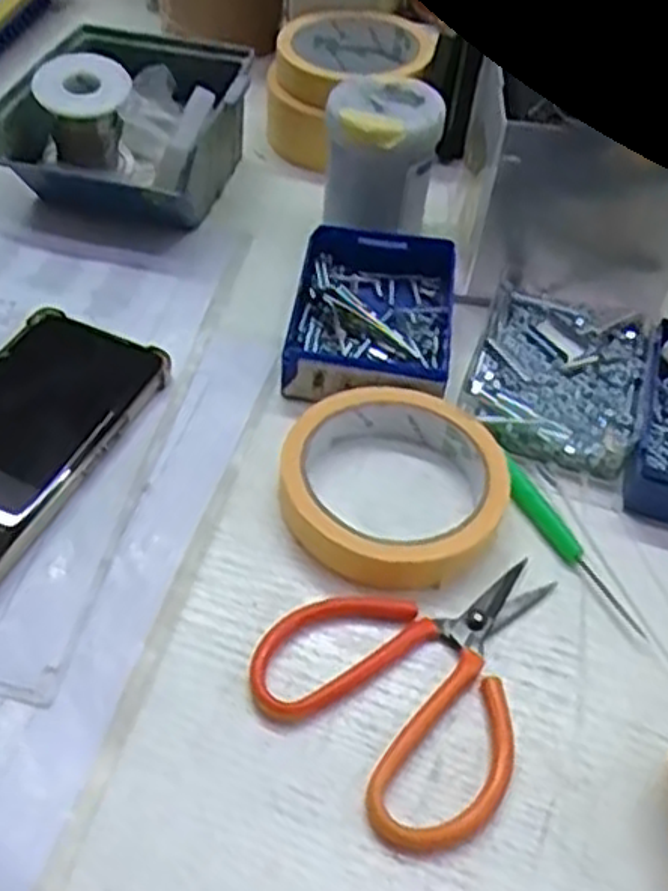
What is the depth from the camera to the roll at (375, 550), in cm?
40.0
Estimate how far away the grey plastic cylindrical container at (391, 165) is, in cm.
51.2
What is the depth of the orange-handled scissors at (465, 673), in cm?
35.2
